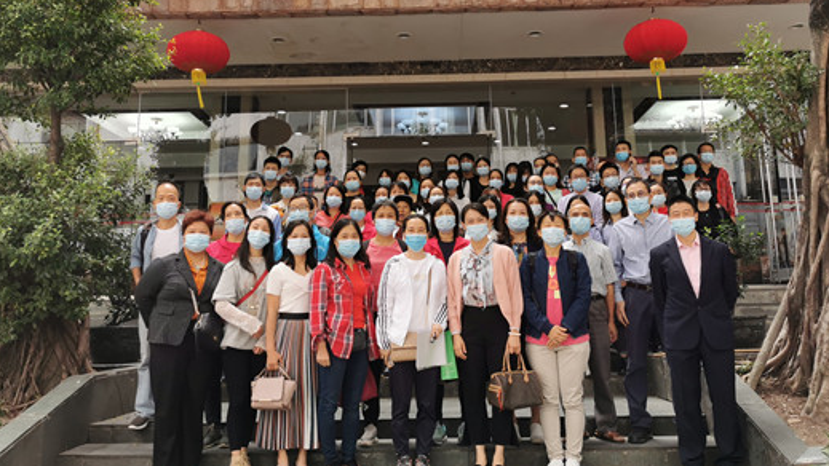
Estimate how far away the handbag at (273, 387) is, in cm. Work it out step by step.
Edge pixels: (251, 389), (295, 389)
True size ~ 26.3 cm
Apparent size = 295 - 251 = 44 px
Focal length ~ 750 px
Distance = focal length * true size / apparent size = 750 * 26.3 / 44 = 448.3 cm
